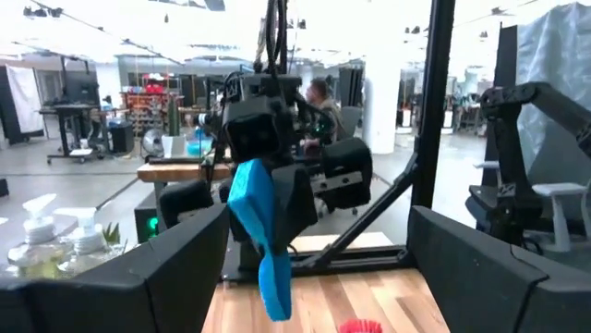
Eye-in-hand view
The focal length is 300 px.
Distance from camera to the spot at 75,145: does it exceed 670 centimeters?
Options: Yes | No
No
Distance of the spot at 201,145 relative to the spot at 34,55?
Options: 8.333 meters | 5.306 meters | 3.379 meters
5.306 meters
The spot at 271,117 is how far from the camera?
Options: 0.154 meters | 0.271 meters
0.271 meters
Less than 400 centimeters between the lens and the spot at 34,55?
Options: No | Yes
No
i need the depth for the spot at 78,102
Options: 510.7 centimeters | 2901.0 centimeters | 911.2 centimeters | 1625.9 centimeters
510.7 centimeters
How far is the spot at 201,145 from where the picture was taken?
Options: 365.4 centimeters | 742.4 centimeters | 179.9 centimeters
179.9 centimeters
